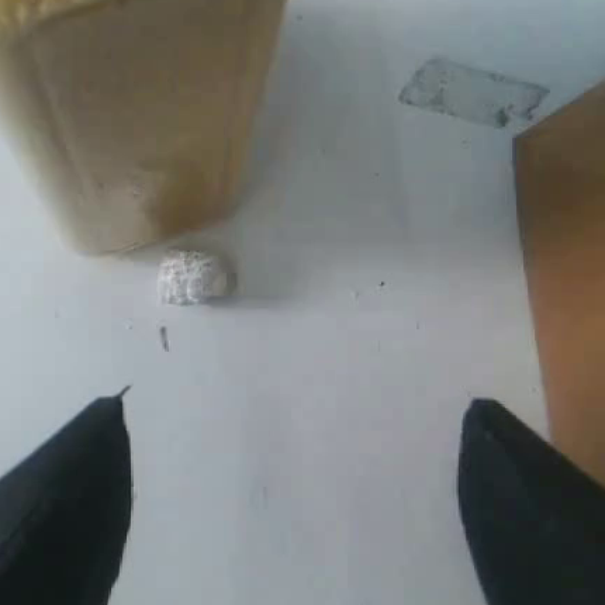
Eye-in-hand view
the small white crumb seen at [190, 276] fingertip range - 3.7 in
